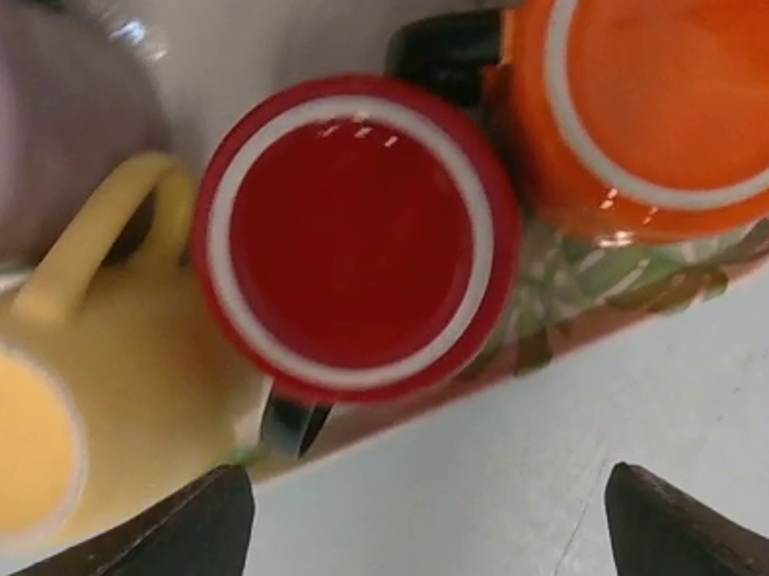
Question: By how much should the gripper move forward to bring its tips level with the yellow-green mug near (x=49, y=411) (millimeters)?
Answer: 31 millimeters ahead.

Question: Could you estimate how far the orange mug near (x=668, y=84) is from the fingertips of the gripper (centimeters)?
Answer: The orange mug near (x=668, y=84) is 10.8 centimeters away.

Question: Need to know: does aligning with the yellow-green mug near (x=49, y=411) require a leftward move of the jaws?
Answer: Yes

